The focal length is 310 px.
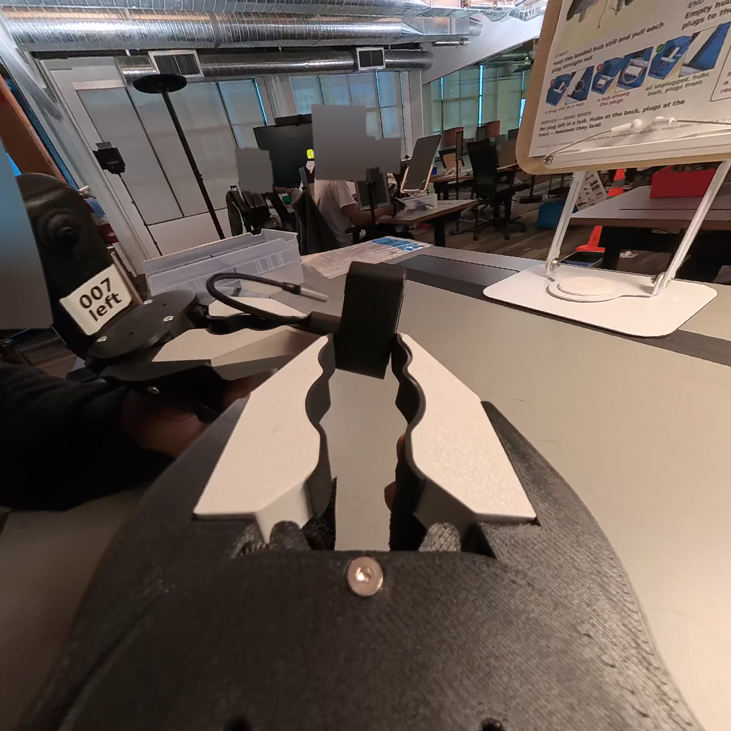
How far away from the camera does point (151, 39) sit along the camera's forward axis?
3.658m

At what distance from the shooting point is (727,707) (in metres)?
0.119

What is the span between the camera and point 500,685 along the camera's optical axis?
0.132 ft

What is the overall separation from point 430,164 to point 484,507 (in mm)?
3202

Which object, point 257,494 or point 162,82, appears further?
point 162,82

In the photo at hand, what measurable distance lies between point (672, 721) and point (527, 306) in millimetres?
429

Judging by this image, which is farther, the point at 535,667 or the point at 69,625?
the point at 69,625

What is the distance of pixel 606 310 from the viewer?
36.9cm

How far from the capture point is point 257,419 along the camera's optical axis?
0.284 ft

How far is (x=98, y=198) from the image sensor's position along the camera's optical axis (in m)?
4.420

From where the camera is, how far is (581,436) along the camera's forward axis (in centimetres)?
23.3

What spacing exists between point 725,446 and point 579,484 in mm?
105

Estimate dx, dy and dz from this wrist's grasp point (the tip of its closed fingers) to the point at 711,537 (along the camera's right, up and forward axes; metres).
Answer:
(0.189, -0.107, 0.013)

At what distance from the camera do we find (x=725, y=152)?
292 mm

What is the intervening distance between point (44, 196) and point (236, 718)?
0.220 m

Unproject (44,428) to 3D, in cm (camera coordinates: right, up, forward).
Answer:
(-25.4, -5.0, 24.3)

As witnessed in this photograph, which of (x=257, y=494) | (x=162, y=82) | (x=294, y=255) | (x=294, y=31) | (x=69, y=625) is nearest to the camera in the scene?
(x=257, y=494)

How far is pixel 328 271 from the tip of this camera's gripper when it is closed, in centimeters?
59.6

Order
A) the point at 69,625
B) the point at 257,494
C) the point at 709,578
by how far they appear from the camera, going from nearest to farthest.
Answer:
the point at 257,494 → the point at 709,578 → the point at 69,625

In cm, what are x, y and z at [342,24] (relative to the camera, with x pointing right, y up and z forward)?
(-34.9, 508.6, 457.5)

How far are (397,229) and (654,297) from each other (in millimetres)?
2500

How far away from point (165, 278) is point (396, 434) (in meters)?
0.489

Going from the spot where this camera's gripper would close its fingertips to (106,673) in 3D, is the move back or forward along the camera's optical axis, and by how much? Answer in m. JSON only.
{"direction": "back", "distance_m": 0.113}

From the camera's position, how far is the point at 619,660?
0.046 meters

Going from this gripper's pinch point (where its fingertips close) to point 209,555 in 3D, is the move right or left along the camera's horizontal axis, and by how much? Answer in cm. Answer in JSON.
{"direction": "left", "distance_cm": 2.7}

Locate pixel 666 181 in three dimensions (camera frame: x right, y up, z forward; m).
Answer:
(1.376, 0.845, 1.404)

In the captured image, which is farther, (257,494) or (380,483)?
(380,483)
